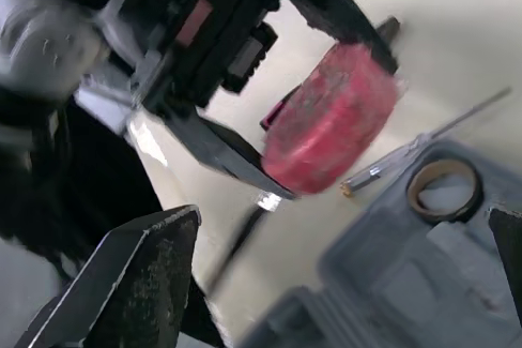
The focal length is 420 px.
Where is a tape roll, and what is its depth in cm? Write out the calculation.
Position in the image: (438, 169)
Edges: (407, 195), (481, 187)
Apparent span = sqrt((481 - 407)^2 + (195 - 187)^2) = 74 px
Actual span: about 4.3 cm
Distance = focal length * actual span / apparent span = 420 * 4.3 / 74 = 24.4 cm
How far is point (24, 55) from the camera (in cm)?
22.9
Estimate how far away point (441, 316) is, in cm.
21.3
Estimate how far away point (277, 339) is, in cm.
26.3
